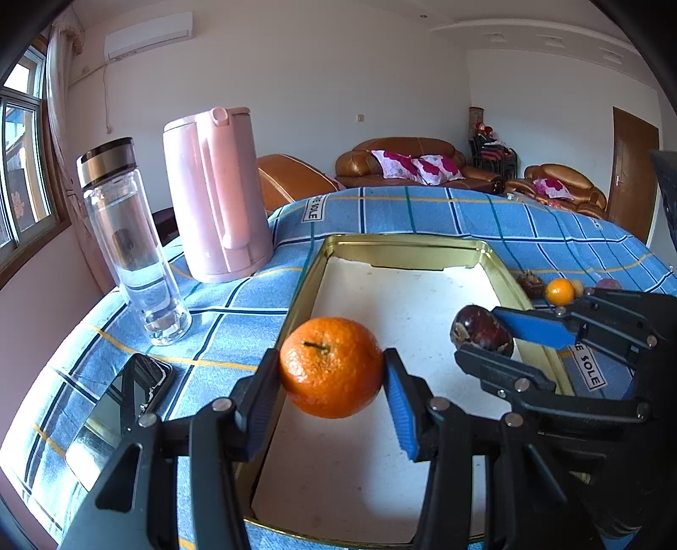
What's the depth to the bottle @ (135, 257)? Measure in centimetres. 19 centimetres
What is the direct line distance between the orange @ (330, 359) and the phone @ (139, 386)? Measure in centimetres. 20 centimetres
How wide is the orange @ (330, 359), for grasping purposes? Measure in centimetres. 4 centimetres
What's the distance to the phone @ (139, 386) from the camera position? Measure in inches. 7 inches
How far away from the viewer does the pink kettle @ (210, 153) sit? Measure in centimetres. 21 centimetres
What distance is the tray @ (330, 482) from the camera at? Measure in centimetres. 12 centimetres
